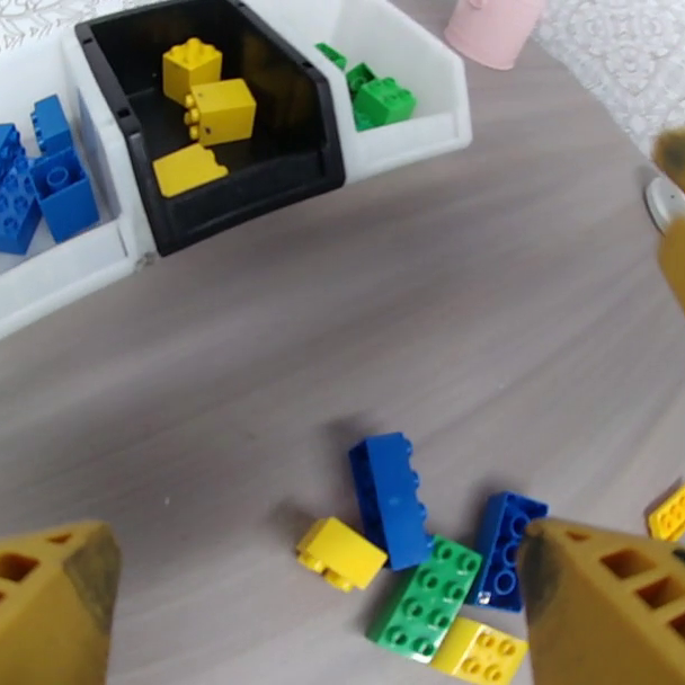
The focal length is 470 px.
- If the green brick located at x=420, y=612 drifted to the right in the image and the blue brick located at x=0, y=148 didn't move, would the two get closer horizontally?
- No
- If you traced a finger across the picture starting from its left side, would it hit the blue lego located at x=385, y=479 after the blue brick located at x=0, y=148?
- Yes
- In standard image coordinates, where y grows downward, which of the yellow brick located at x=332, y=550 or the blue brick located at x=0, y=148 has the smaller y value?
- The blue brick
